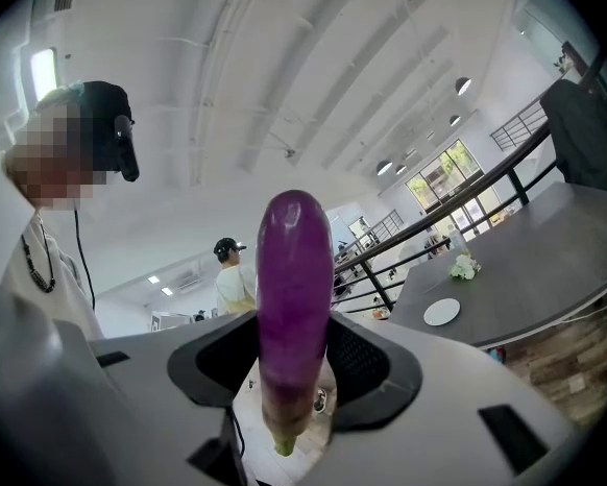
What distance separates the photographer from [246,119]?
2124 mm

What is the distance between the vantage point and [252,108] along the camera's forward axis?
78.55 inches

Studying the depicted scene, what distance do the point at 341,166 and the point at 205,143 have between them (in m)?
4.617

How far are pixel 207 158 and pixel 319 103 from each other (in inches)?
101.23

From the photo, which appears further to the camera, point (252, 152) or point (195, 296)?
point (195, 296)

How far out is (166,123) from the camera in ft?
4.137

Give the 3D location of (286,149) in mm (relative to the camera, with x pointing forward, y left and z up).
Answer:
(2347, 269, 1537)

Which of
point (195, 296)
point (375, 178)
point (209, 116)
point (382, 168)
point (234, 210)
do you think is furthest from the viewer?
point (375, 178)

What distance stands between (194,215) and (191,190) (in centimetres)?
51.0

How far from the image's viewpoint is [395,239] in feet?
3.945

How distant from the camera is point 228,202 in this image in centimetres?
277.2

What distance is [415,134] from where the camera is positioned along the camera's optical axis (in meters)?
4.693

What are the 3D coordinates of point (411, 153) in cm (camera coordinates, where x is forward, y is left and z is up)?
(520.1, -440.9, 354.8)

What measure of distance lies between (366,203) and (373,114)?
3.541 metres

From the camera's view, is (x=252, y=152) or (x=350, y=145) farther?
(x=350, y=145)

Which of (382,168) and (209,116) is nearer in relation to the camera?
(209,116)

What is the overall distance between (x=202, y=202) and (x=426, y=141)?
25.446 feet

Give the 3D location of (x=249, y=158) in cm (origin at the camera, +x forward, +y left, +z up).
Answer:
(290.5, 109.8, 176.5)

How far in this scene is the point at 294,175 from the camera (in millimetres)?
4083

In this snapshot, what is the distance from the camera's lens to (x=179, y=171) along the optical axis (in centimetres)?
196.0

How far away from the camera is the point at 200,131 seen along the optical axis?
62.26 inches

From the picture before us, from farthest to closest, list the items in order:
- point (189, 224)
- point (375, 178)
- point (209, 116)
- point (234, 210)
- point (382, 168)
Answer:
point (375, 178) → point (382, 168) → point (234, 210) → point (189, 224) → point (209, 116)

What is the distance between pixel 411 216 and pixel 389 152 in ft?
10.071
